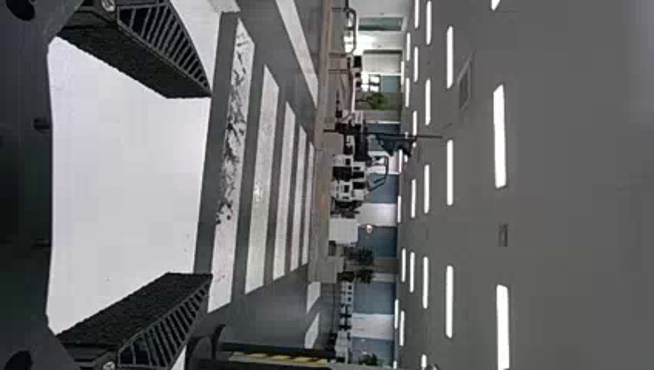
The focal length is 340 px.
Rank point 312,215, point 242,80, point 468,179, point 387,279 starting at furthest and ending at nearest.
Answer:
point 387,279, point 312,215, point 468,179, point 242,80

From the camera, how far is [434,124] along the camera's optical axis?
8107mm

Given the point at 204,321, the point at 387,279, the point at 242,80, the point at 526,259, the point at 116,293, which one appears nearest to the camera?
the point at 116,293

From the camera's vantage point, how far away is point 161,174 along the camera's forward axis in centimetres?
51.3

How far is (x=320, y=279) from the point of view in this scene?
6.513 m

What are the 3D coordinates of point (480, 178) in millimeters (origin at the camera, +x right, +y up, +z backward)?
(2133, 79, -4810)

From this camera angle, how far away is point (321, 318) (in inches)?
354.78

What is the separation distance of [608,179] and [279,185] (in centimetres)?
315.4

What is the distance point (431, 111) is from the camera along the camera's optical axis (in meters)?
8.389

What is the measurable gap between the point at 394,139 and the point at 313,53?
224.6 cm

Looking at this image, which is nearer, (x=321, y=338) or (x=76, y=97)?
(x=76, y=97)

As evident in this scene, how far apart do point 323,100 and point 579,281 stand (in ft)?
17.777

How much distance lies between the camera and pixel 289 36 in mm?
4272

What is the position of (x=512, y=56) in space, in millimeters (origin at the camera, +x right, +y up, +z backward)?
(2129, 1504, -3921)

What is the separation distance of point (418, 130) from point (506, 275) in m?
7.107

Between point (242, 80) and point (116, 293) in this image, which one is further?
point (242, 80)

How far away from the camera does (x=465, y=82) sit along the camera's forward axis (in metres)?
5.733

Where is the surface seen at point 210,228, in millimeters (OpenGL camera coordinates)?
(-843, -315, -2318)

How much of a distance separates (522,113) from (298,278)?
3981mm

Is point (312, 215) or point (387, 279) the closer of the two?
point (312, 215)

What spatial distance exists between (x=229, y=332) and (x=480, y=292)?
11.242 feet

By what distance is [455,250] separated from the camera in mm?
5915

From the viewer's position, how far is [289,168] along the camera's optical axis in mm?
4550
